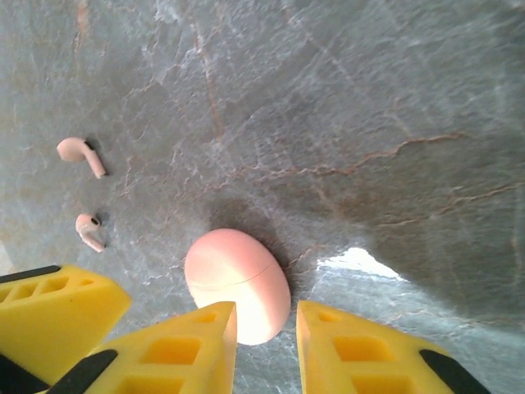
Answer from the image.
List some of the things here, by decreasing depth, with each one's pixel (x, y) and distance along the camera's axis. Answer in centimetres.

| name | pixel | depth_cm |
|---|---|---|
| pink wireless earbud | [85, 224] | 22.5 |
| pink wireless earbud | [70, 148] | 19.2 |
| pink earbud case | [221, 264] | 11.8 |

